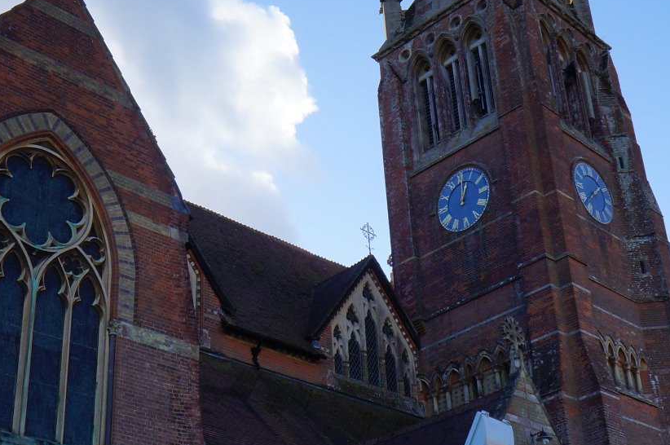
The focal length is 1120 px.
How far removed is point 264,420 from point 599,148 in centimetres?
1982

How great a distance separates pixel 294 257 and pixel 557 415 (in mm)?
9343

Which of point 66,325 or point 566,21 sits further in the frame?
point 566,21

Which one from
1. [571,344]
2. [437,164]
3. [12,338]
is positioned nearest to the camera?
[12,338]

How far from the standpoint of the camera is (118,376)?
18.5 metres

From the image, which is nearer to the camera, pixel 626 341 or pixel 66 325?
pixel 66 325

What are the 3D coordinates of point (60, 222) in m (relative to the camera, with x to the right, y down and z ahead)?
(-4.62, 0.01, 19.18)

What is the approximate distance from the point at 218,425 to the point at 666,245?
20415 mm

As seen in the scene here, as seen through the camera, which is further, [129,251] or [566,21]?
[566,21]

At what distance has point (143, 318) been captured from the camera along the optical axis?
19.4 m

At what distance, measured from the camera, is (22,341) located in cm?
1789

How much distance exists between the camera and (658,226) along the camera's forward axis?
37.2m

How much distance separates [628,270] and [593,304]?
3677 mm

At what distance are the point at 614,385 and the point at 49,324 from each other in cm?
1816

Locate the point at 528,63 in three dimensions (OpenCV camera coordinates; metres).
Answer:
(6.47, -5.31, 37.19)

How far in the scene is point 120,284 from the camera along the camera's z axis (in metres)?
19.3

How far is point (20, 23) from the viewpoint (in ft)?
66.2

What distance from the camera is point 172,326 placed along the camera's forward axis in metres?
19.7

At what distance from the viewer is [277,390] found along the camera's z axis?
25.9 meters

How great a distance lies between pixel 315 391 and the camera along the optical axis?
27.5 meters

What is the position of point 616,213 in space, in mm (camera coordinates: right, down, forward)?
(9560, -317, 37514)

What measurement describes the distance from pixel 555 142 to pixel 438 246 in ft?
16.9

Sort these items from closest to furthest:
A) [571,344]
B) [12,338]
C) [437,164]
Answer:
[12,338] → [571,344] → [437,164]
